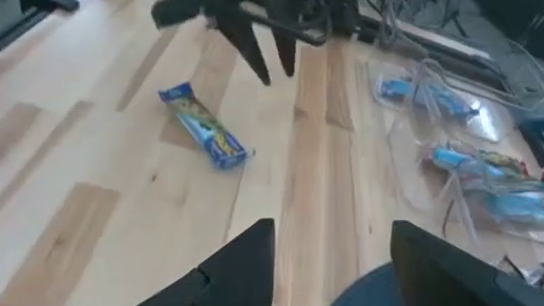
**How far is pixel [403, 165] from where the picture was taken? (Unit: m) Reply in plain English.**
The camera sees pixel [403, 165] at a depth of 0.488m.

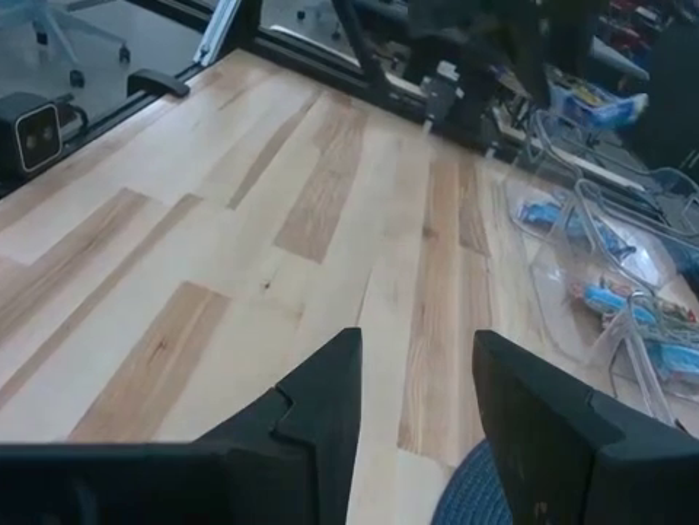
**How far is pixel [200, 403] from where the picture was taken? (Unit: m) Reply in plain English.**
The camera sees pixel [200, 403] at a depth of 0.286m.

